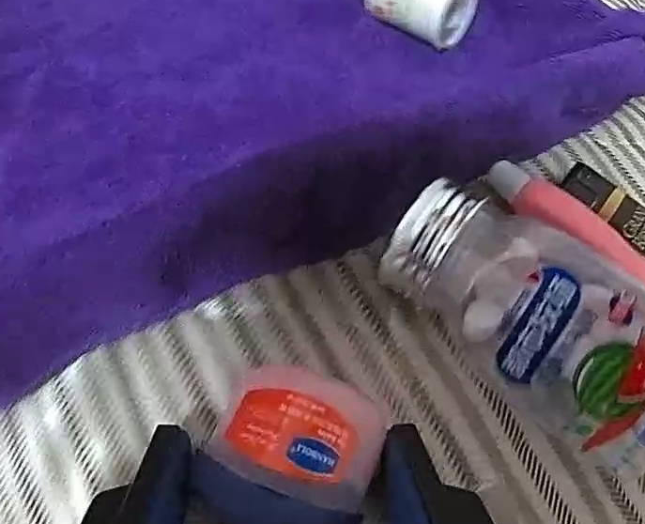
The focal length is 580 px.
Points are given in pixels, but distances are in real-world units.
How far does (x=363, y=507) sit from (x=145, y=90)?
148 millimetres

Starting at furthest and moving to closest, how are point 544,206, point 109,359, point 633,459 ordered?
point 544,206
point 109,359
point 633,459

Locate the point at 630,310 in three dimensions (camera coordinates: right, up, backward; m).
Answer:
(0.066, -0.009, -0.110)

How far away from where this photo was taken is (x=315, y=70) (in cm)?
19.4

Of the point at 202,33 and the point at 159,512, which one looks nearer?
the point at 159,512

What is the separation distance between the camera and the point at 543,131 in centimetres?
16.6

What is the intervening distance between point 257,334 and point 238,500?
49 mm

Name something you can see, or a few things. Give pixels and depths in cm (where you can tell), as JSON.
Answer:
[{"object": "purple towel", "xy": [125, 132], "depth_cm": 17.2}, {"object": "orange lid", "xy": [293, 450], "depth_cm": 10.4}, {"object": "pink tube", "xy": [564, 226]}, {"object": "clear candy bottle", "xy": [564, 328]}]

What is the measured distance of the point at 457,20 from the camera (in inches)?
7.85

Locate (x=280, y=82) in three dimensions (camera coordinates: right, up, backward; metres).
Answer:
(-0.014, 0.061, -0.189)

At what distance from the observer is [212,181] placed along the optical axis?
0.389ft

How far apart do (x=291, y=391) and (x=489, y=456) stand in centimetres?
5.3

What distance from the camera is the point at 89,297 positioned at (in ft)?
0.373

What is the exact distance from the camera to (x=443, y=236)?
12.8 cm

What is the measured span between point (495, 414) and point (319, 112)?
0.107m

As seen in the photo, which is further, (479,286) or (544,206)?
(544,206)

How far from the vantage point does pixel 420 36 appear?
203 millimetres

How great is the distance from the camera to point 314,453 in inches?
4.12
